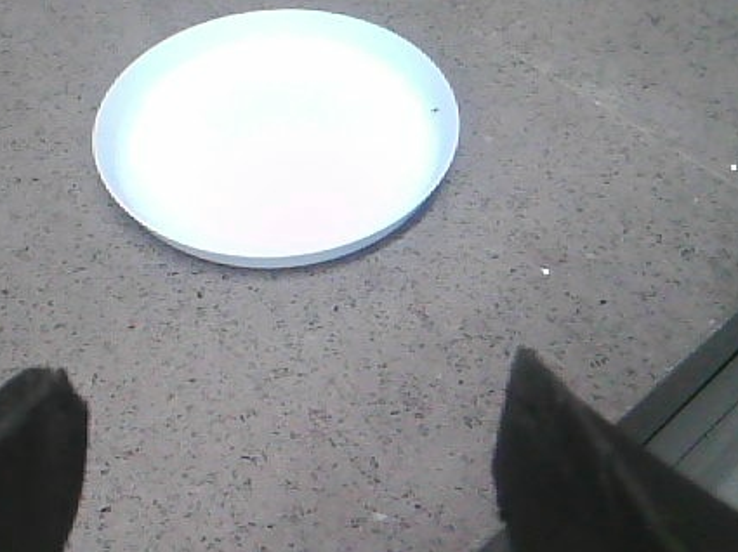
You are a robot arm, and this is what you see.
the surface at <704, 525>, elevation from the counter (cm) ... 22.7
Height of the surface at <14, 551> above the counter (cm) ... 21.4
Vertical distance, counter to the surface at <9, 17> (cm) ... 0.0
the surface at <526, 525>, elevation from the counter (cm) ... 20.1
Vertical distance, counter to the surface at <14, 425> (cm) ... 22.3
